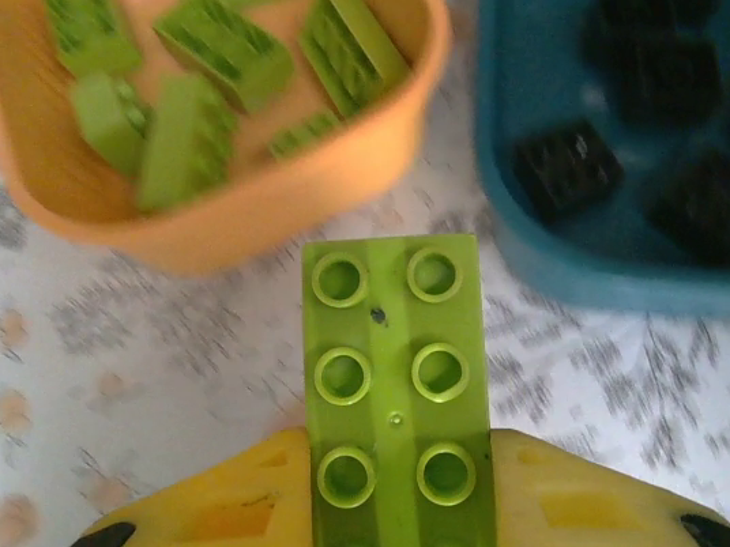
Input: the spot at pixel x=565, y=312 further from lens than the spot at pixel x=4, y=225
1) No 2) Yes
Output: 1) No
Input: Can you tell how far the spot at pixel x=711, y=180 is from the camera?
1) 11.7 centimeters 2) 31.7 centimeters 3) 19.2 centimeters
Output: 3) 19.2 centimeters
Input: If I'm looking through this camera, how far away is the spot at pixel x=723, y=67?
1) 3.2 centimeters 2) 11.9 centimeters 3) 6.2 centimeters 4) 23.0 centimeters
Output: 4) 23.0 centimeters
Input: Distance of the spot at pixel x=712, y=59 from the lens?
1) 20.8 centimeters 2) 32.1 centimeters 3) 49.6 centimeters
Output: 1) 20.8 centimeters
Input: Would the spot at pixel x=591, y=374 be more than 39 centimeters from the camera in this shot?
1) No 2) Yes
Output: 1) No
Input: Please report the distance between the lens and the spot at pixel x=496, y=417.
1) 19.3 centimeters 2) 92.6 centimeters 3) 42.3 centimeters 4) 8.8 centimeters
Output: 1) 19.3 centimeters
